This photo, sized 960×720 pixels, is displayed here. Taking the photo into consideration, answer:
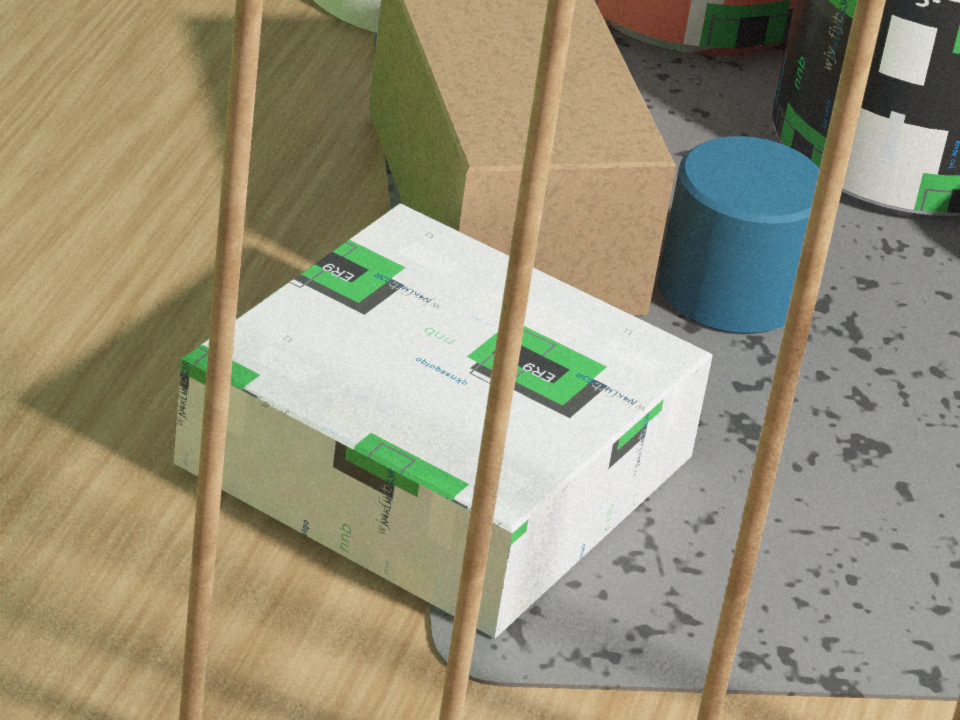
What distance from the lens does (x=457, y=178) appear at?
68.1 centimetres

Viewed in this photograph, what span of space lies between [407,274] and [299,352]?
0.130ft

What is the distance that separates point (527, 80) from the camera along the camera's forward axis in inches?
27.77

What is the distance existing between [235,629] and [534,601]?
6.4 cm

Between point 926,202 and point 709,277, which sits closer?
point 709,277

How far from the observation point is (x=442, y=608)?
2.022ft

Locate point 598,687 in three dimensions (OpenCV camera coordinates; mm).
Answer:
(24, 67, 605)

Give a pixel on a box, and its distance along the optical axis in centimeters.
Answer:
[407, 409], 62.1 centimeters

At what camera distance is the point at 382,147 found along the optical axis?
29.87 inches

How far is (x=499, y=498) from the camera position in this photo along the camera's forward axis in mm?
601

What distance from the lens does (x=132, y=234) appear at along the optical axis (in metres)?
0.715

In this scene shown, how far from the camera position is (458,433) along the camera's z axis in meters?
0.617

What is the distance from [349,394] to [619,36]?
0.225 metres

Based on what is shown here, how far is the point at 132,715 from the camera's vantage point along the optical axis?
0.584m

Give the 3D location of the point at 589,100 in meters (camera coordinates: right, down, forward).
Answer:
(0.026, -0.062, 0.701)

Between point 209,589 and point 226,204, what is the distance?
8.2 cm

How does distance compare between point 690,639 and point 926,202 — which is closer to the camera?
point 690,639
